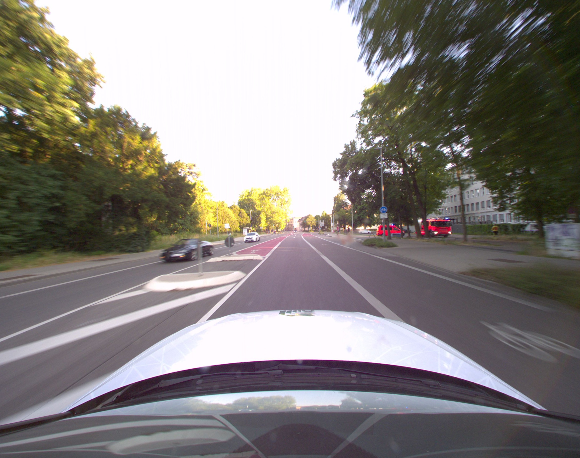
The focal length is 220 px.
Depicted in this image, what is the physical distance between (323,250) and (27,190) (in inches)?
667

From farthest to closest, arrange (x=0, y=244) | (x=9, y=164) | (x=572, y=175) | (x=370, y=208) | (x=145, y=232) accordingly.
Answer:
(x=370, y=208)
(x=145, y=232)
(x=9, y=164)
(x=0, y=244)
(x=572, y=175)

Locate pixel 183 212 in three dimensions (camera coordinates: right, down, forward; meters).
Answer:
(-10.60, -1.44, 20.85)

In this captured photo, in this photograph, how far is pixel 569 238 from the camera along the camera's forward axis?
887 cm

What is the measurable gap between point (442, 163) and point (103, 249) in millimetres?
22223

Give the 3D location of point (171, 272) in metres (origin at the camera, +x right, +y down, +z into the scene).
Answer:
(-5.04, 1.80, 8.92)

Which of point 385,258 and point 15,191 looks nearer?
point 385,258

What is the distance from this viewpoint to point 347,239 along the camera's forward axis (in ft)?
106

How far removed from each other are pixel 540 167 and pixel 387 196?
1874cm

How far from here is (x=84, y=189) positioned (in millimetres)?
13867

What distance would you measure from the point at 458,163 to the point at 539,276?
334cm

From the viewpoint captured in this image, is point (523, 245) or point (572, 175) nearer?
point (572, 175)

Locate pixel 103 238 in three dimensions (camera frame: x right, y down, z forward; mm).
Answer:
(-16318, 870, 18543)

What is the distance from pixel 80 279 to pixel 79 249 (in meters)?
15.4

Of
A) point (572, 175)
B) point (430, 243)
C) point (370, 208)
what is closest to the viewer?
point (572, 175)

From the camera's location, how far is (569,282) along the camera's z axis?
4.18 m

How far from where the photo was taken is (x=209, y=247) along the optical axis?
1471cm

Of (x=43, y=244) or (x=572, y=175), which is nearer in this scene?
(x=572, y=175)

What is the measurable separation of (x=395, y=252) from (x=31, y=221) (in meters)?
20.7

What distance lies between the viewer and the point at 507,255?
10166mm

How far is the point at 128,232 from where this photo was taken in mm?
16939

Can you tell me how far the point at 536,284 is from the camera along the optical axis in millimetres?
4743

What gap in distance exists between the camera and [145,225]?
1901cm
